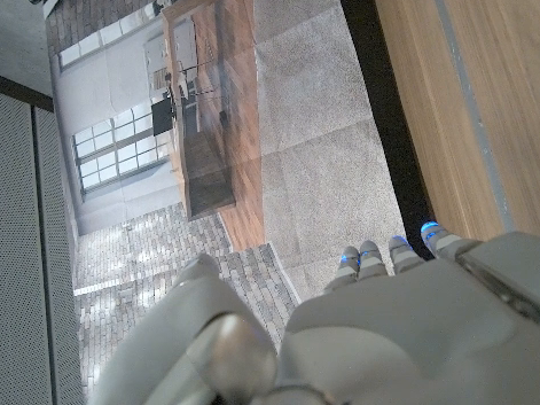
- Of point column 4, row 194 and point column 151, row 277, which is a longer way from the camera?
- Point column 4, row 194.
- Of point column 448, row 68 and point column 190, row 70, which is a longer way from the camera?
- Point column 190, row 70.
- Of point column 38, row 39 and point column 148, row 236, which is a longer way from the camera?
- Point column 38, row 39.
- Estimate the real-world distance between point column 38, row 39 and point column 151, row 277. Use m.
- Roughly 1.163 meters.
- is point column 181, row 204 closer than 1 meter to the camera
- Yes.
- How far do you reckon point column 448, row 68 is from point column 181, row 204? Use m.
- Roughly 0.533 meters.
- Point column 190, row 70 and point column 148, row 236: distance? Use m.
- Roughly 0.368 meters.
